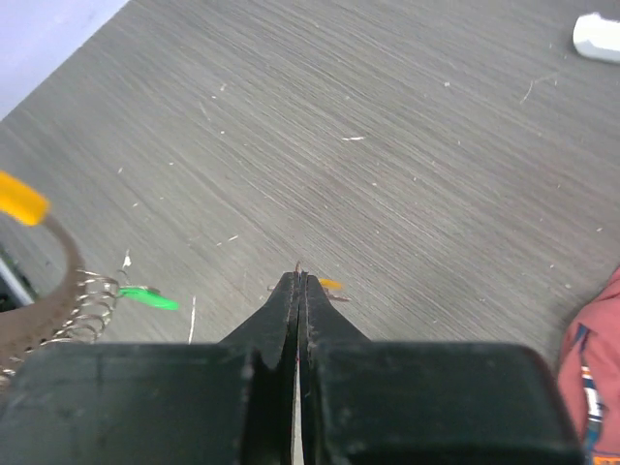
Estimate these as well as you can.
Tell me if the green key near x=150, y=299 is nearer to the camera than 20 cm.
No
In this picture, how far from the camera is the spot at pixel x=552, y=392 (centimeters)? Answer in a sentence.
The spot at pixel x=552, y=392 appears at a camera distance of 3.2 cm.
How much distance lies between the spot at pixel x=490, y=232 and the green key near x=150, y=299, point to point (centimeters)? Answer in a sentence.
distance from the spot at pixel x=490, y=232 to the green key near x=150, y=299 is roughly 35.5 cm
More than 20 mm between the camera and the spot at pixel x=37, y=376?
Yes
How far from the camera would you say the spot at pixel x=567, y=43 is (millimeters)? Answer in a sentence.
In this image, the depth of the spot at pixel x=567, y=43 is roughly 416 mm.
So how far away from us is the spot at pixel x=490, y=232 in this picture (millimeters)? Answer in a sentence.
Looking through the camera, the spot at pixel x=490, y=232 is about 369 mm away.
